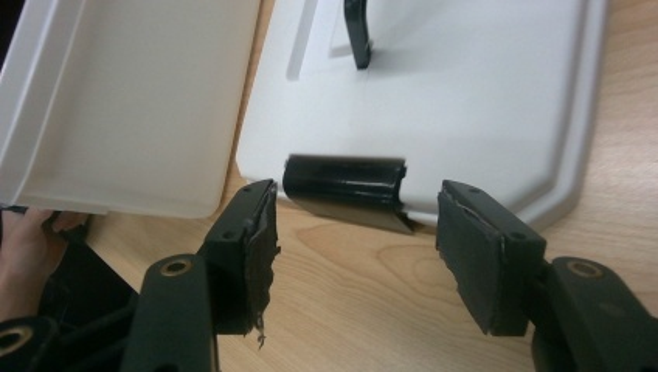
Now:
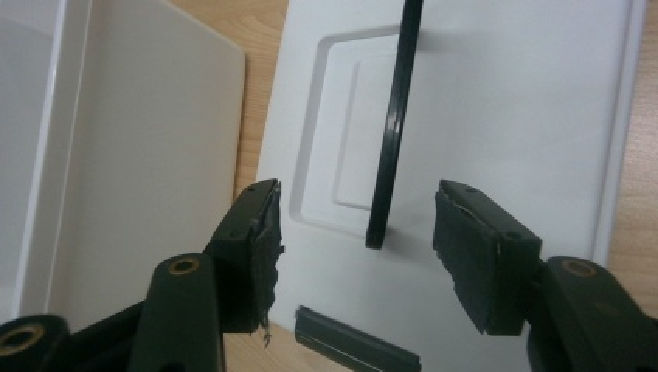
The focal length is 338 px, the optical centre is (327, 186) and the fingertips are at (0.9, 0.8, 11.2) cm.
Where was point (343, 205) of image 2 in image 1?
[337, 56]
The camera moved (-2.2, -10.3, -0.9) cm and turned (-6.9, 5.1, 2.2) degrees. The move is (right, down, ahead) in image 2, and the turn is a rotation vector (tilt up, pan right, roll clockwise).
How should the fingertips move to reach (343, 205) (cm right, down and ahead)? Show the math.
In image 1: (337, 56)
Lens distortion: small
Without the rotation = (337, 56) rotated by (6.9, -5.1, -2.2) degrees = (300, 7)
Disparity in y = 7 - 205 = -198 px
Pixels from centre = 7 - 186 = -179 px
Depth = (focal length · move down - pixels from centre · move ahead) / disparity = (338 · (-10.3) - (-179) · (-0.9)) / (-198) = (-3481.4 - 161.1) / (-198) = -3642.5 / (-198) = 18.4 cm
Right of the camera = (x - centre x) · depth / focal length = (343 - 327) · 18.4 / 338 = 0.9 cm
Down from the camera = (y - centre y) · depth / focal length = (205 - 186) · 18.4 / 338 = 1.0 cm
From the fingertips = (right, down, depth) - fingertips = (0.9, 1.0, 18.4) - (0.9, 0.8, 11.2) = (0.0, 0.2, 7.2) cm
Between the fingers? no
